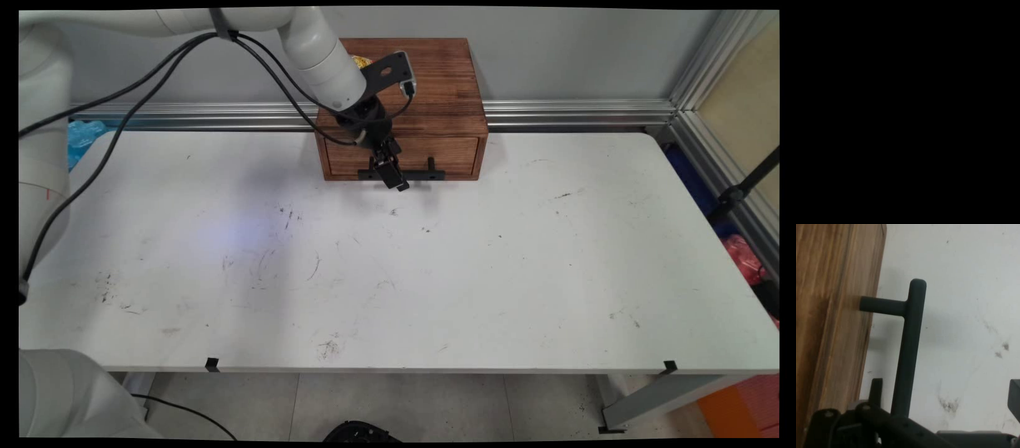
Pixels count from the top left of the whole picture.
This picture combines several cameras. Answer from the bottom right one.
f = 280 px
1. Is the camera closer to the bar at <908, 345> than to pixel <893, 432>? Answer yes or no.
No
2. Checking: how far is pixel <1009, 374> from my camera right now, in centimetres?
About 29.8 centimetres
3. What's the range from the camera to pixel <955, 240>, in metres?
About 0.325 metres
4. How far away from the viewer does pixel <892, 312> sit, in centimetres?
About 24.2 centimetres
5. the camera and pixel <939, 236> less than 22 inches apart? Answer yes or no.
Yes
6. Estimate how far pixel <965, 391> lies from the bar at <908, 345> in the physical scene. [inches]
About 4.0 inches
